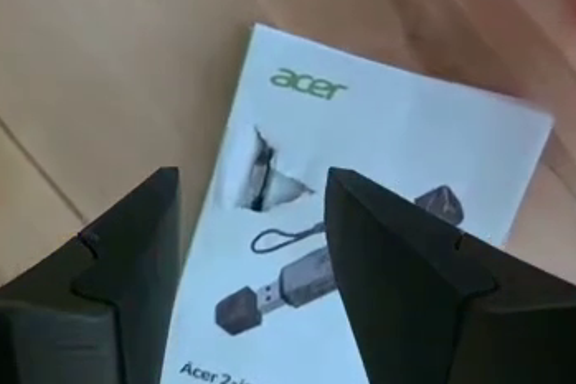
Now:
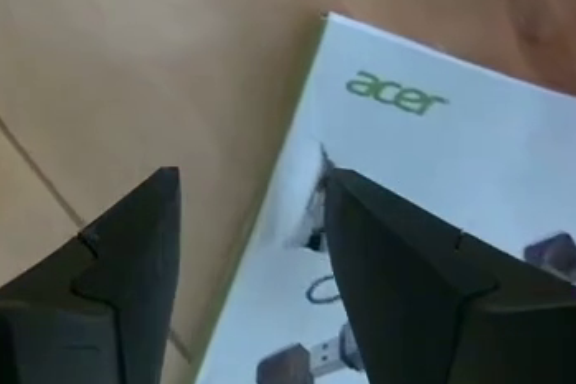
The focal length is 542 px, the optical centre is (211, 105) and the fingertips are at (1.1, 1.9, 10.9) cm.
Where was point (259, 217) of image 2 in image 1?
[210, 186]
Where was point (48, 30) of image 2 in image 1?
[39, 48]
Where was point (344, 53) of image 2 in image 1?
[267, 54]
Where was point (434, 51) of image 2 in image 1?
[336, 51]
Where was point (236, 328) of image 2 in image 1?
[199, 278]
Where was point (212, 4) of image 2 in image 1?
[165, 20]
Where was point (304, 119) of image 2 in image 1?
[240, 107]
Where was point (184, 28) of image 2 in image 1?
[144, 40]
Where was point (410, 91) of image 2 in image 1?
[319, 81]
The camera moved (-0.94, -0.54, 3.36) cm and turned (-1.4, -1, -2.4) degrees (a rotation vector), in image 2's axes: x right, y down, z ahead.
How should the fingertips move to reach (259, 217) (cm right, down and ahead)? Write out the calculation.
In image 1: (210, 186)
Lens distortion: small
With the camera's turn undone = (210, 186) rotated by (1.4, 1, 2.4) degrees = (216, 173)
Shift in y = 173 - 217 = -44 px
Pixels from centre = 173 - 105 = 68 px
Depth = (focal length × move down - pixels from centre × move ahead) / shift = (542 × (-0.54) - 68 × 3.36) / (-44) = (-292.68 - 228.48) / (-44) = -521.16 / (-44) = 11.8 cm
Right of the camera = (x - centre x) × depth / focal length = (259 - 211) × 11.8 / 542 = 1.0 cm
Down from the camera = (y - centre y) × depth / focal length = (217 - 105) × 11.8 / 542 = 2.4 cm
Offset = (right, down, depth) - fingertips = (1.0, 2.4, 11.8) - (1.1, 1.9, 10.9) = (-0.1, 0.5, 0.9) cm
Between the fingers? maybe
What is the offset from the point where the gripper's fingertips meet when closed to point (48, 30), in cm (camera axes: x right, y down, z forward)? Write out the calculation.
In image 1: (39, 48)
Lens distortion: small
With the camera's turn undone = (39, 48) rotated by (1.4, 1, 2.4) degrees = (52, 28)
Shift in x = 52 - 48 = 4 px, too small to triangulate
Estimated depth ≈ 13.3 cm
Right of the camera = (x - centre x) × depth / focal length = (48 - 211) × 13.3 / 542 = -4.0 cm
Down from the camera = (y - centre y) × depth / focal length = (30 - 105) × 13.3 / 542 = -1.8 cm
Offset = (right, down, depth) - fingertips = (-4.0, -1.8, 13.3) - (1.1, 1.9, 10.9) = (-5.1, -3.7, 2.4) cm
Between the fingers? no
